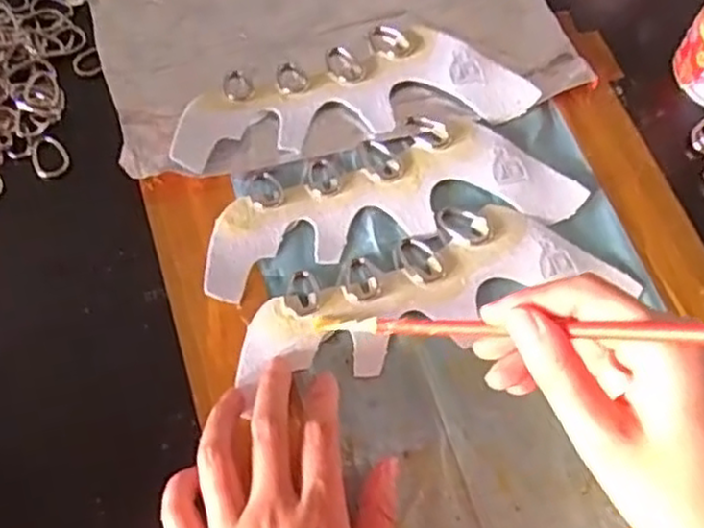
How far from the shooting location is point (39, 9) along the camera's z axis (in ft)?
1.533

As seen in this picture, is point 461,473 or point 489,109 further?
point 489,109

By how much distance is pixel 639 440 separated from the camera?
0.840 feet

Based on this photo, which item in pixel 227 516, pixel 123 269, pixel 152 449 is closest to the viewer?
pixel 227 516

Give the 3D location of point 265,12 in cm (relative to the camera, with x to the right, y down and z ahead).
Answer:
(-5.8, -16.7, 48.5)

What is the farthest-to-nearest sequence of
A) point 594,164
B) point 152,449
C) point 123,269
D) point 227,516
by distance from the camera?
point 594,164 > point 123,269 > point 152,449 > point 227,516

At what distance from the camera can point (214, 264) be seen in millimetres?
392

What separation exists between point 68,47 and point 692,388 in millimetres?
400

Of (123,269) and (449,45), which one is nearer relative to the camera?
(123,269)

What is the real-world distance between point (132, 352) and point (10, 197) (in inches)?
4.80

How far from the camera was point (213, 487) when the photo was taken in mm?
319

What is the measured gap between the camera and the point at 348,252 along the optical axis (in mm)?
405

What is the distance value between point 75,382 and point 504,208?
250mm

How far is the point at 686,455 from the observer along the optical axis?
9.87 inches

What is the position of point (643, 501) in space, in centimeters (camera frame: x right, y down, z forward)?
(10.4, 8.5, 26.1)

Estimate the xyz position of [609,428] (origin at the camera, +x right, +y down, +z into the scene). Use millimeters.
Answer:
(92, 59, 260)

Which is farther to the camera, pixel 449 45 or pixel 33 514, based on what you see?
pixel 449 45

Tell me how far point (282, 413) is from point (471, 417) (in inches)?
3.91

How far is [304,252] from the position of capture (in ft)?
1.324

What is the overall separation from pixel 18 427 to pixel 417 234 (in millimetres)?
229

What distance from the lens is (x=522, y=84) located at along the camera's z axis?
45.5cm

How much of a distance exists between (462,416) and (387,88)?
20.7 centimetres

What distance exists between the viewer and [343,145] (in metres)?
0.437
